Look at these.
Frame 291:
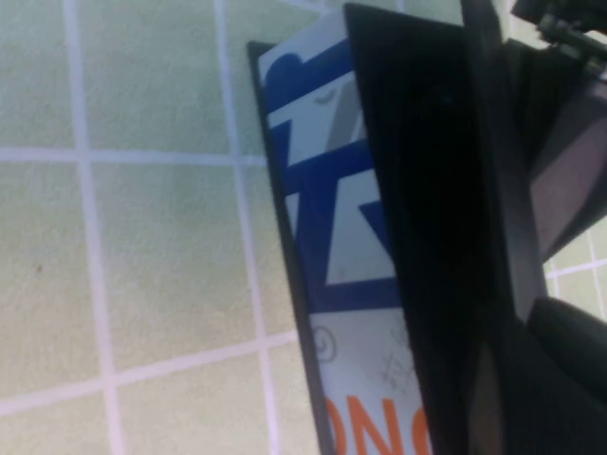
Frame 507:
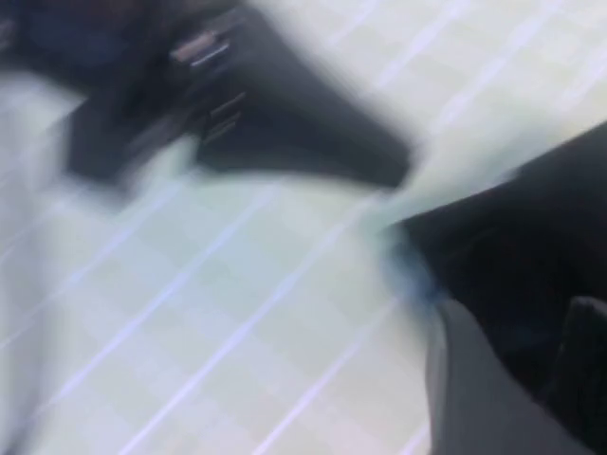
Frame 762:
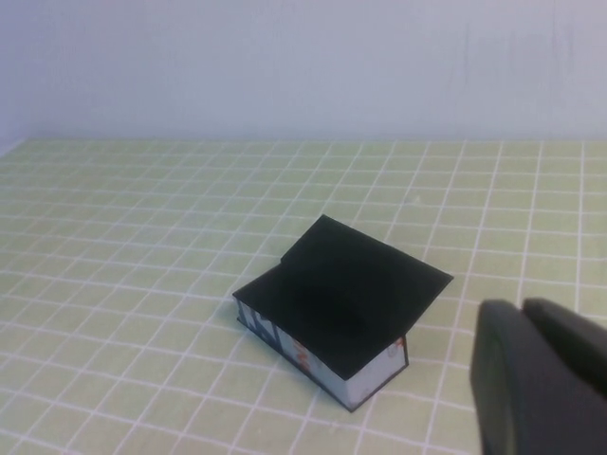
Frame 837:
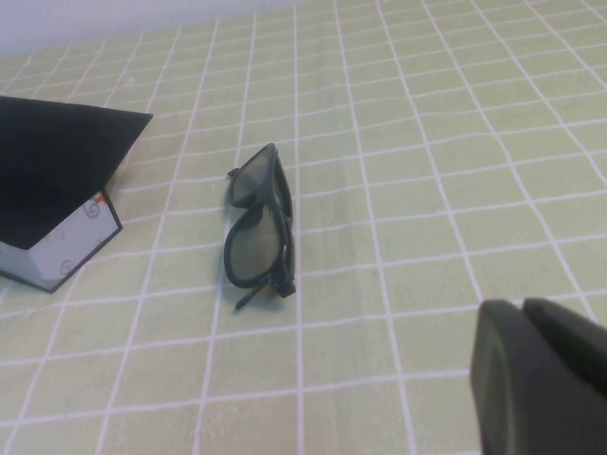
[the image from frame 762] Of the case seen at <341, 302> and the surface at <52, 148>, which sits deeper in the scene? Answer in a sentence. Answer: Of the case seen at <341, 302> and the surface at <52, 148>, the more remote from the camera is the surface at <52, 148>.
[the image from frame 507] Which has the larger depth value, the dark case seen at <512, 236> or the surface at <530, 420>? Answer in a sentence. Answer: Given the dark case seen at <512, 236> and the surface at <530, 420>, the farther one from the lens is the dark case seen at <512, 236>.
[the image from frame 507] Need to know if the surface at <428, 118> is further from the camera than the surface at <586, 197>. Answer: yes
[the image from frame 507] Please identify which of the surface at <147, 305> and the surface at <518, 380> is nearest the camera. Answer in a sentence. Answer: Looking at the surface at <147, 305> and the surface at <518, 380>, what sits nearer the lens is the surface at <518, 380>.
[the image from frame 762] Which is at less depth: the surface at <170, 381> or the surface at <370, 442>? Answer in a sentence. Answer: The nearer to the camera, of the surface at <170, 381> and the surface at <370, 442>, is the surface at <370, 442>.
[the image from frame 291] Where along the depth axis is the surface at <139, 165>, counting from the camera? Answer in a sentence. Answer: In camera coordinates, the surface at <139, 165> has a depth of 13.0 cm.
